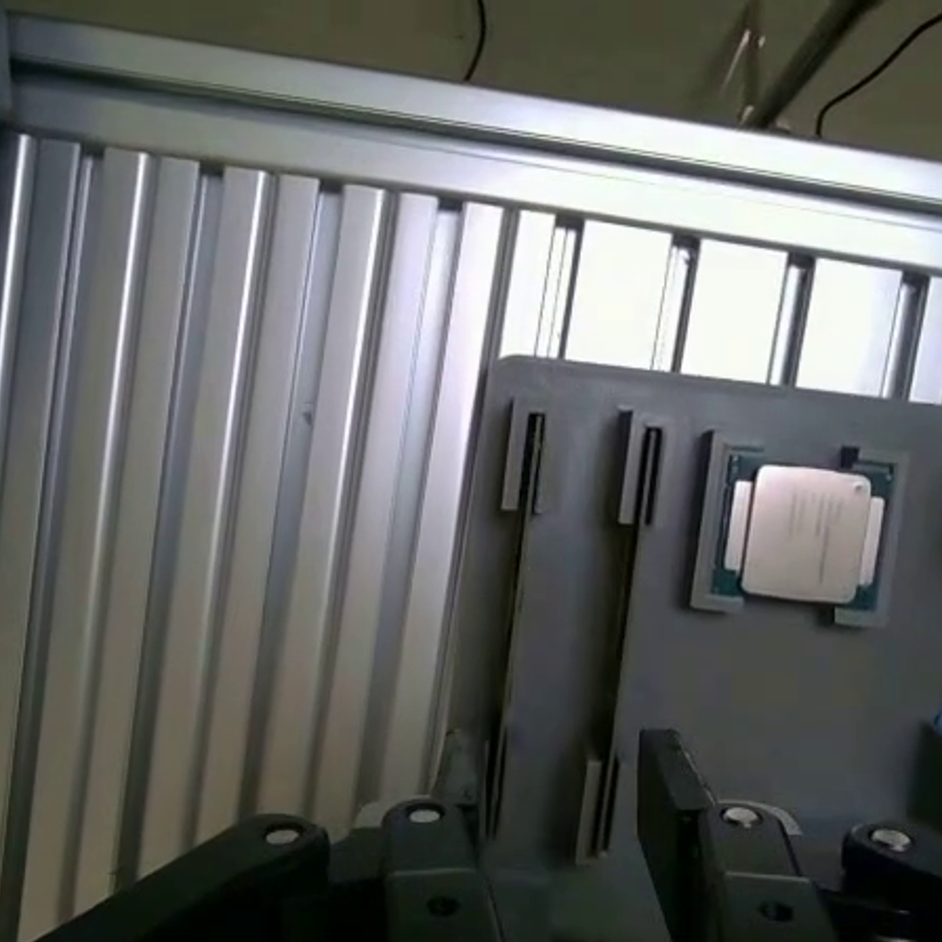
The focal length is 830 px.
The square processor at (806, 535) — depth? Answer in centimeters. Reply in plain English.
The range from the camera to the square processor at (806, 535) is 26.3 centimeters.
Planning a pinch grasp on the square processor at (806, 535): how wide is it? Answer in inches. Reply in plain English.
Measured across, the square processor at (806, 535) comes to 1.9 inches.
